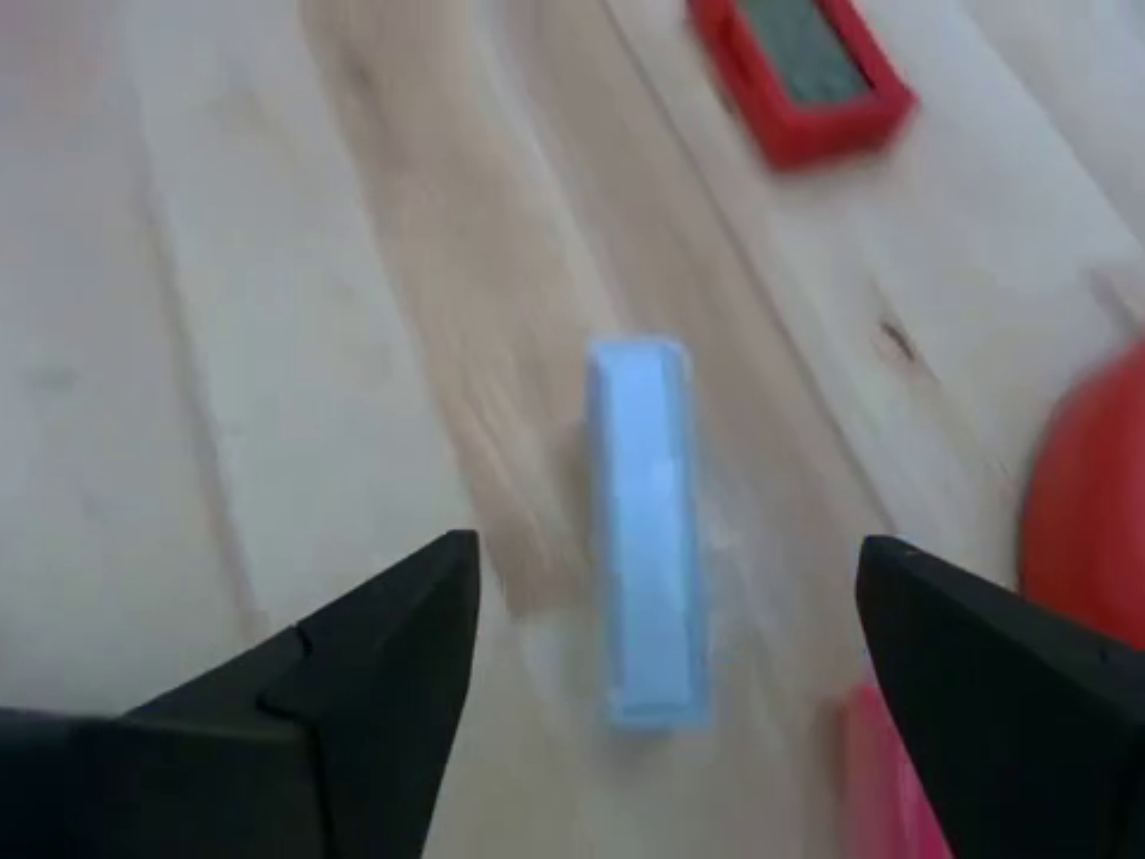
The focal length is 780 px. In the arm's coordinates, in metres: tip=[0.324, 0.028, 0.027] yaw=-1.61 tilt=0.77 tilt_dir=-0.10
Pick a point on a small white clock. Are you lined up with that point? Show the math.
Small white clock: at (647, 530)
Going straight down, the gripper lands at: (669, 579)
Gap right in the image ≈ -0.003 m
Gap up in the image ≈ 0.007 m
Image right, in the arm's axes = (cos(yaw), sin(yaw)) = (cos(-1.61), sin(-1.61)) = (-0.039, -0.999)
Image up, in the arm's axes = (-sin(yaw), cos(yaw)) = (0.999, -0.039)
Move = gap right * image right + gap up * image up = -0.003 * (-0.039, -0.999) + 0.007 * (0.999, -0.039) = (0.007, 0.003) m
New position = tip + move = (0.324, 0.028) + (0.007, 0.003) = (0.331, 0.031) m
Length of the move = sqrt(0.007^2 + 0.003^2) = 0.008 m
Lined up (within 0.02 m)? 0.008 < 0.02, so yes
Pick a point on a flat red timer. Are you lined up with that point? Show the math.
Flat red timer: at (805, 70)
Going straight down, the gripper lands at: (669, 579)
Gap right in the image ≈ 0.040 m
Gap up in the image ≈ 0.130 m
Image right, in the arm's axes = (cos(yaw), sin(yaw)) = (cos(-1.61), sin(-1.61)) = (-0.039, -0.999)
Image up, in the arm's axes = (-sin(yaw), cos(yaw)) = (0.999, -0.039)
Move = gap right * image right + gap up * image up = 0.040 * (-0.039, -0.999) + 0.130 * (0.999, -0.039) = (0.128, -0.045) m
New position = tip + move = (0.324, 0.028) + (0.128, -0.045) = (0.452, -0.017) m
Length of the move = sqrt(0.128^2 + (-0.045)^2) = 0.136 m
Lined up (within 0.02 m)? 0.136 >= 0.02, so no
